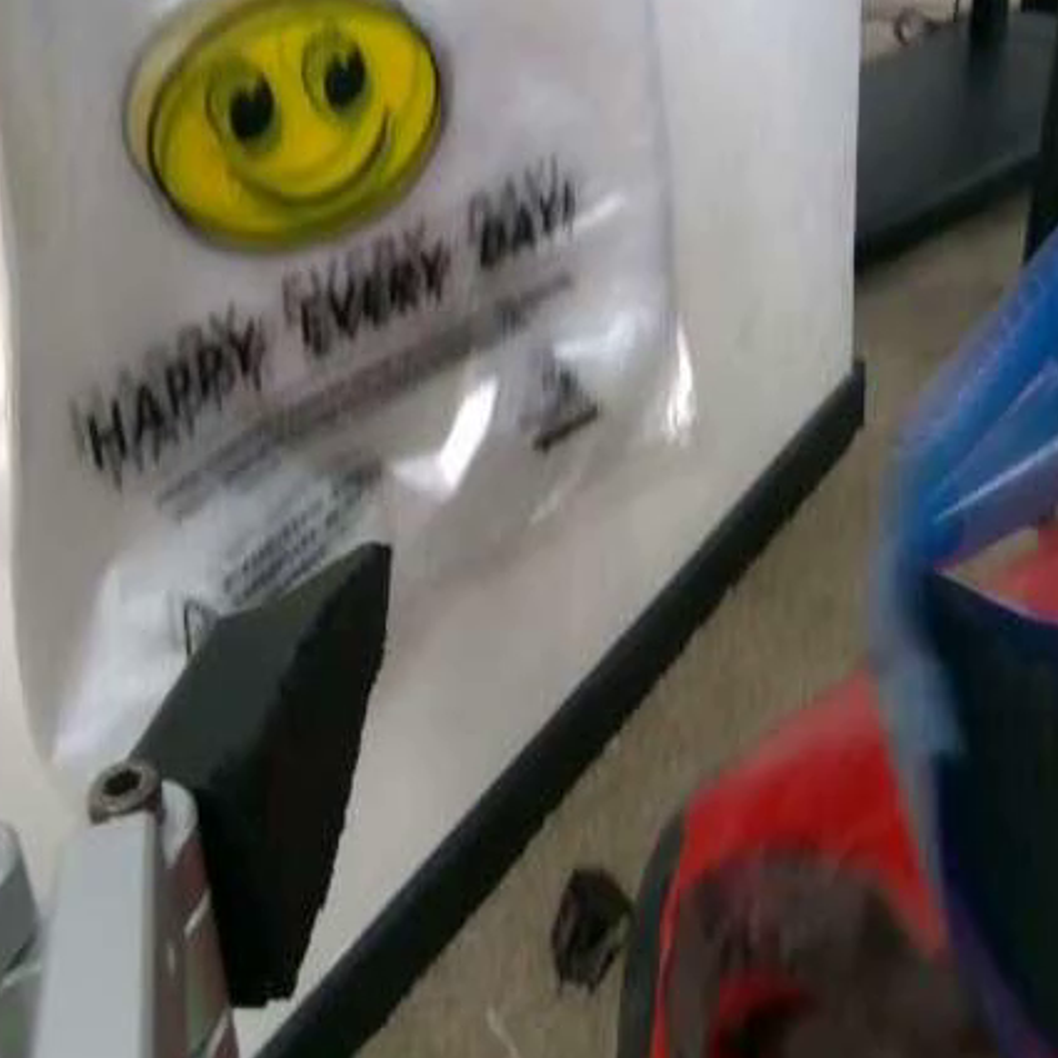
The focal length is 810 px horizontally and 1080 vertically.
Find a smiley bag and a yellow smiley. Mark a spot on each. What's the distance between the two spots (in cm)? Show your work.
Smiley bag: at (342, 240), depth ≈ 32.1 cm
Yellow smiley: at (287, 110), depth ≈ 29.8 cm
Gap across the image ≈ 3.2 cm
Depth gap = 32.1 − 29.8 = 2.3 cm
Distance = √(gap across the image² + depth gap²) = √(3.2² + 2.3²) = 3.9 cm
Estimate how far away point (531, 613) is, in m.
0.505
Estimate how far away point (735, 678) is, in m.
0.612
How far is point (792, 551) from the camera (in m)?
0.692
